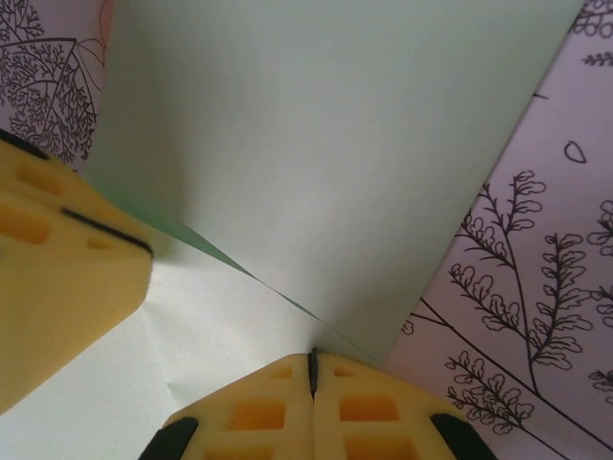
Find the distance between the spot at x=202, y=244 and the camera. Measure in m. 0.100 m
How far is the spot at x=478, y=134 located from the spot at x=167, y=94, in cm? 7.4 cm
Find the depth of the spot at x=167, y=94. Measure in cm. 9.4 cm
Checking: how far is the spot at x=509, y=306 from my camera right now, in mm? 73 mm
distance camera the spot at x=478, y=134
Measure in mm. 68 mm
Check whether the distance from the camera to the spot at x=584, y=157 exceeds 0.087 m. No
